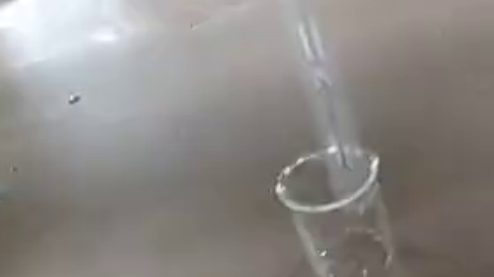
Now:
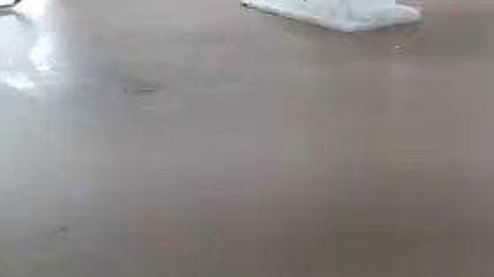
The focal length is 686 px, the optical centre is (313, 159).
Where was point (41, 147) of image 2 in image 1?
[144, 82]
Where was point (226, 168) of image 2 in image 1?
[261, 69]
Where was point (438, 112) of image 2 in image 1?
out of view
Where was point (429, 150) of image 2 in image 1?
[388, 25]
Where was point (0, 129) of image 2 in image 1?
[113, 76]
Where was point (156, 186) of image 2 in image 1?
[222, 92]
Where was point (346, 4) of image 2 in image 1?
out of view
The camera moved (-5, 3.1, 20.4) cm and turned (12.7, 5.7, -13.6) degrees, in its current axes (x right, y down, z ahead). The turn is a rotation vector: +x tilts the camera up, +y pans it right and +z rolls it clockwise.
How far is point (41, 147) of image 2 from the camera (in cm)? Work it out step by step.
In image 1: (144, 82)
Lens distortion: small
Corrected for the turn = (144, 82) rotated by (-12.7, -5.7, 13.6) degrees = (77, 187)
Shift in y = 187 - 147 = 40 px
Pixels from centre = 187 - 159 = 28 px
Depth = (focal length * move down - pixels from centre * move ahead) / shift = (686 * 3.1 - 28 * 20.4) / 40 = (2126.6 - 571.2) / 40 = 1555.4 / 40 = 38.9 cm
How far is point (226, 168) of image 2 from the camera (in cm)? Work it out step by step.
In image 1: (261, 69)
Lens distortion: small
Corrected for the turn = (261, 69) rotated by (-12.7, -5.7, 13.6) degrees = (197, 202)
Shift in y = 202 - 168 = 34 px
Pixels from centre = 202 - 159 = 43 px
Depth = (focal length * move down - pixels from centre * move ahead) / shift = (686 * 3.1 - 43 * 20.4) / 34 = (2126.6 - 877.2) / 34 = 1249.4 / 34 = 36.7 cm
